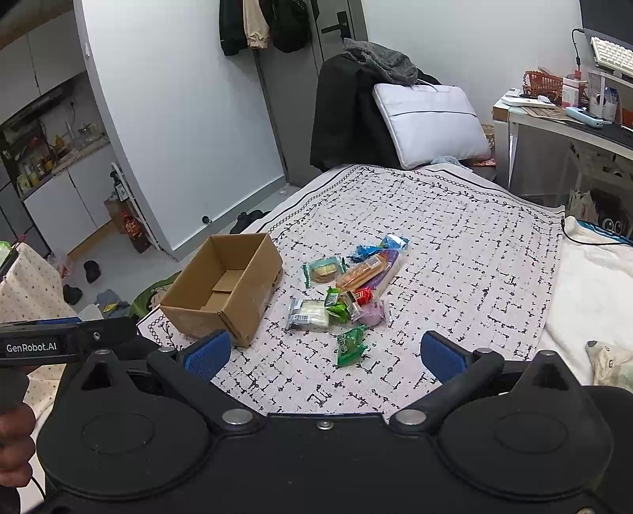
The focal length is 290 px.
| farther one between the point at [281, 232] and the point at [370, 263] | The point at [281, 232]. |
| pixel of the green packet | [350, 345] |
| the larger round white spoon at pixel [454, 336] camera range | Can't see any larger round white spoon. |
